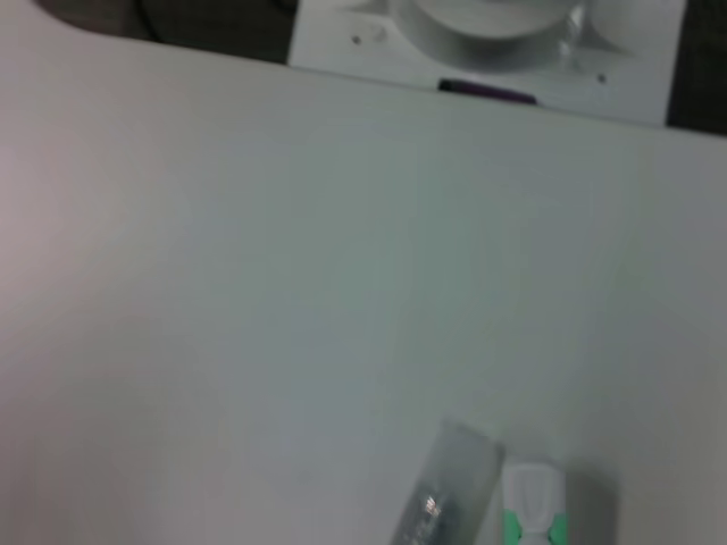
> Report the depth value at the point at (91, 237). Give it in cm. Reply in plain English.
22.3 cm from the camera.
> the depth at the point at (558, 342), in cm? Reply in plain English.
I'd say 20.6 cm.
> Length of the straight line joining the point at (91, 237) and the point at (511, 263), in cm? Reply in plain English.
13.3 cm
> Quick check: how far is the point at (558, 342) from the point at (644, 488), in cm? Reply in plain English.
~4.7 cm
